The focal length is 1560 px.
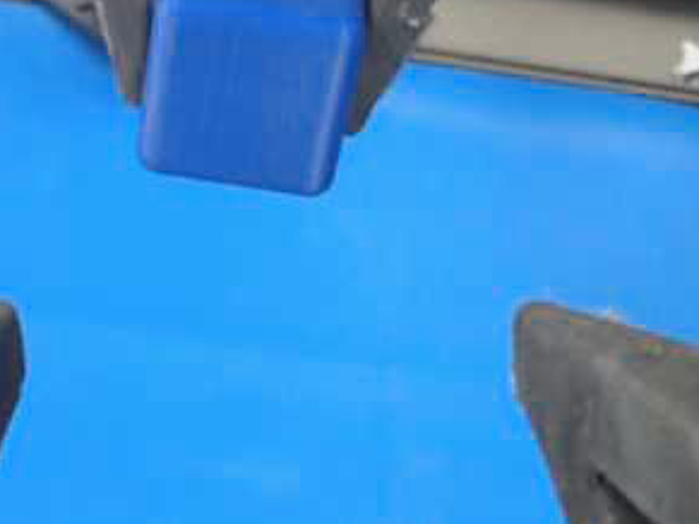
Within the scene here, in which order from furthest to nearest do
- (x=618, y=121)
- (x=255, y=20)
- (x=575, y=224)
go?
(x=618, y=121)
(x=575, y=224)
(x=255, y=20)

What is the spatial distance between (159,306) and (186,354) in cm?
3.0

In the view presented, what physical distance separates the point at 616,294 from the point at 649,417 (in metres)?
0.56

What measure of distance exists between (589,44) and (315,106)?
62.0 cm

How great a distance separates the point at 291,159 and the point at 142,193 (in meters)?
0.40

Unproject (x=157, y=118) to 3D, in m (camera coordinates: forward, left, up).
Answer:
(0.269, 0.033, 0.025)

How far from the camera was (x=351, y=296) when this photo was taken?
25.09 inches

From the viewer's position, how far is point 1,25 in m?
0.75

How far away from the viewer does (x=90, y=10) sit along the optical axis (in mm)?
748

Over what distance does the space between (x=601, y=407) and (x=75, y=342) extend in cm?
46.3

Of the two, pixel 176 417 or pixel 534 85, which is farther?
pixel 534 85

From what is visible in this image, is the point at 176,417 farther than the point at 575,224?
No

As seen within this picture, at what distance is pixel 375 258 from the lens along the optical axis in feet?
2.17

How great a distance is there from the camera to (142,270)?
62.4 cm

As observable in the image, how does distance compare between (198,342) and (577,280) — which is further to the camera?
(577,280)

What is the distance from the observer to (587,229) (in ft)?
2.33

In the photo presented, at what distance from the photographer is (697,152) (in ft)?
2.58

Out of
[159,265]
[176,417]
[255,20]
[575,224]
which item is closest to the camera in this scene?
[255,20]

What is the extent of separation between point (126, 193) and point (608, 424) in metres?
0.54

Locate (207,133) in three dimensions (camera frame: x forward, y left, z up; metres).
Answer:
(0.271, 0.025, 0.022)

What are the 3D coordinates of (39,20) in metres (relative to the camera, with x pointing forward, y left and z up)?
(0.759, 0.151, 0.118)

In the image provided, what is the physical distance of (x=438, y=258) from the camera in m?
0.67

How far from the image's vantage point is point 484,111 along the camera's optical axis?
2.548 feet
